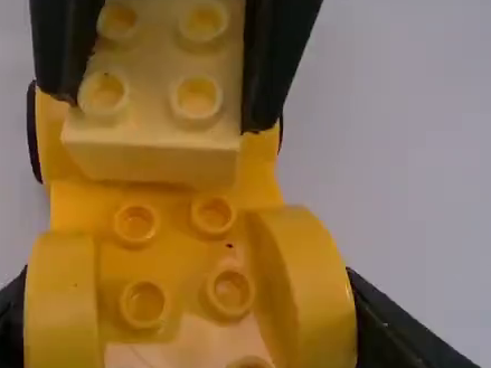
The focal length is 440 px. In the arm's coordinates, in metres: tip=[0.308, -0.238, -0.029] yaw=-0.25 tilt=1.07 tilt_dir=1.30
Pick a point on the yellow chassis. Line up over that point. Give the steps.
Yellow chassis: at (131, 255)
Going straight down, the gripper lands at: (187, 293)
Offset right in the picture ~ -0.011 m
Offset up in the picture ~ 0.003 m
Picture right, in the arm's axes = (cos(yaw), sin(yaw)) = (cos(-0.25), sin(-0.25)) = (0.969, -0.247)
Picture up, in the arm's axes = (-sin(yaw), cos(yaw)) = (0.247, 0.969)
Move = offset right * picture right + offset up * picture up = -0.011 * (0.969, -0.247) + 0.003 * (0.247, 0.969) = (-0.010, 0.006) m
New position = tip + move = (0.308, -0.238) + (-0.010, 0.006) = (0.298, -0.232) m
Length of the move = sqrt((-0.010)**2 + 0.006**2) = 0.012 m
Lined up already (within 0.02 m)? 0.012 < 0.02, so yes
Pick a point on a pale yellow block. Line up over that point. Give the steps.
Pale yellow block: at (151, 53)
Going straight down, the gripper lands at: (187, 293)
Offset right in the picture ~ -0.008 m
Offset up in the picture ~ 0.035 m
Picture right, in the arm's axes = (cos(yaw), sin(yaw)) = (cos(-0.25), sin(-0.25)) = (0.969, -0.247)
Picture up, in the arm's axes = (-sin(yaw), cos(yaw)) = (0.247, 0.969)
Move = offset right * picture right + offset up * picture up = -0.008 * (0.969, -0.247) + 0.035 * (0.247, 0.969) = (0.001, 0.036) m
New position = tip + move = (0.308, -0.238) + (0.001, 0.036) = (0.309, -0.202) m
Length of the move = sqrt(0.001**2 + 0.036**2) = 0.036 m
Lined up already (within 0.02 m)? 0.036 >= 0.02, so no
